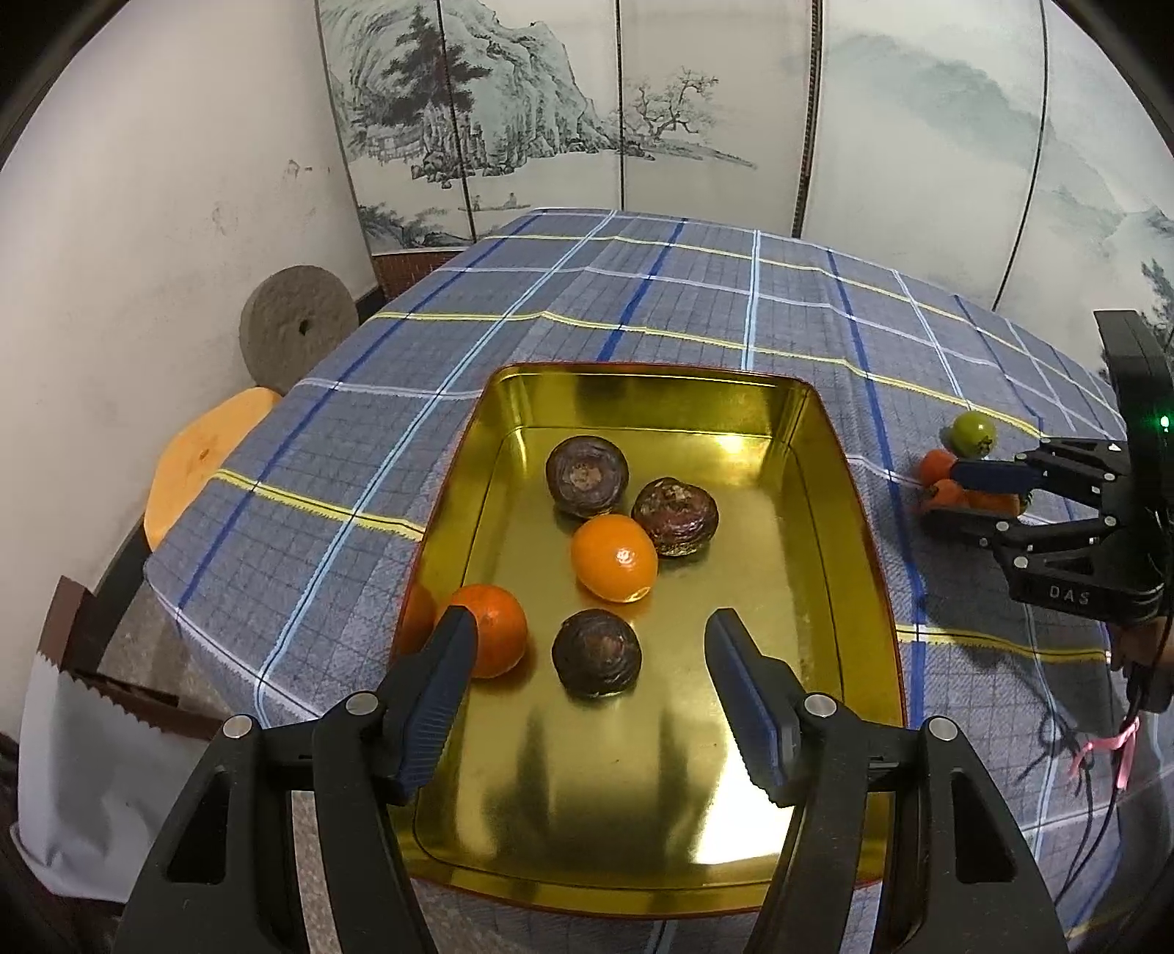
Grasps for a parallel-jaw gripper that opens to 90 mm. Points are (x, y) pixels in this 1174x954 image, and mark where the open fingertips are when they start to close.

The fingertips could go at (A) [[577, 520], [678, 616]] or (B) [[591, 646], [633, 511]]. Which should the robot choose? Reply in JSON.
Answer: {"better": "A", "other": "blocked"}

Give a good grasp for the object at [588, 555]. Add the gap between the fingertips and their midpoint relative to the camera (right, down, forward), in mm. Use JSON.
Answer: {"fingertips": [[548, 572], [680, 574]], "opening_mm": 59, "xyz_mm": [11, 34, 198]}

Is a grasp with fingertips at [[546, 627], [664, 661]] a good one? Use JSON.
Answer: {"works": true}

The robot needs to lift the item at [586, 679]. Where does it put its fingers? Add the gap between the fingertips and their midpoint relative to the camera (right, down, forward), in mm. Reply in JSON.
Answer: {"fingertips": [[530, 663], [666, 655]], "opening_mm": 56, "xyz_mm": [4, 66, 175]}

